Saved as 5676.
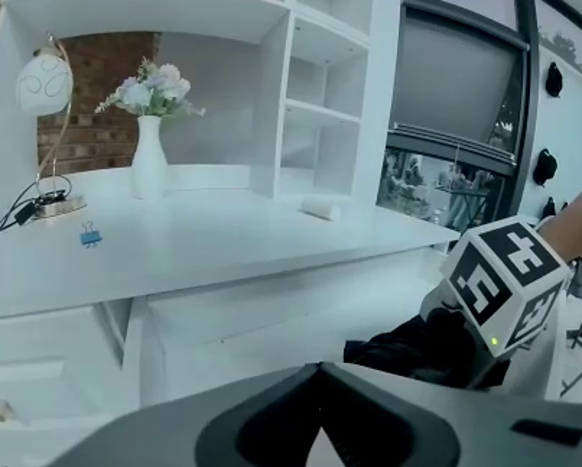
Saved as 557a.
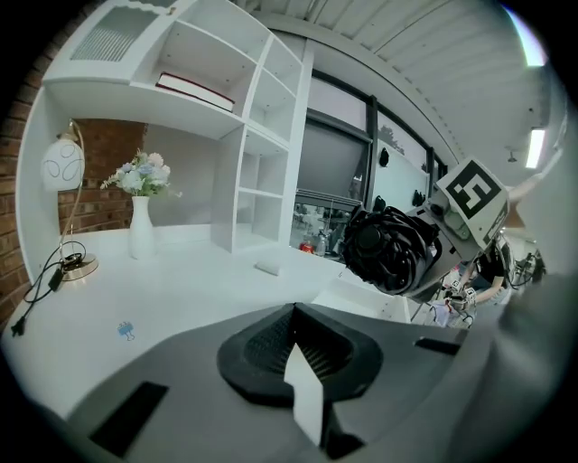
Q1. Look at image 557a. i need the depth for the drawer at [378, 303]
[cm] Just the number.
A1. 42.0

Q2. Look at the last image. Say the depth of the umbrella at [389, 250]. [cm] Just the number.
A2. 9.1

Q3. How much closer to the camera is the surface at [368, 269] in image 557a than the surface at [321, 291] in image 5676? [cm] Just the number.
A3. 21.4

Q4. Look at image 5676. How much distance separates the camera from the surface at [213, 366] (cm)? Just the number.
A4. 22.5

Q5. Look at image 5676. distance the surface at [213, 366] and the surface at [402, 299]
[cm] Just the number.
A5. 34.3

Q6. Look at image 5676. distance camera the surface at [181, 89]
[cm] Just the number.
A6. 47.2

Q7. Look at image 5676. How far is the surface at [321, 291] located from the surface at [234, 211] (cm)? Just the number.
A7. 21.9

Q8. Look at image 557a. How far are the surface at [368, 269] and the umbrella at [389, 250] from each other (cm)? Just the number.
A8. 2.4

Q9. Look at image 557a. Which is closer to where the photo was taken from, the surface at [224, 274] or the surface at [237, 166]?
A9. surface at [224, 274]

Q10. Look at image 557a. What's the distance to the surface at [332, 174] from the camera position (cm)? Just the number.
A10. 131.5

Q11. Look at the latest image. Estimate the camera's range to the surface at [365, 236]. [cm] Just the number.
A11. 10.8

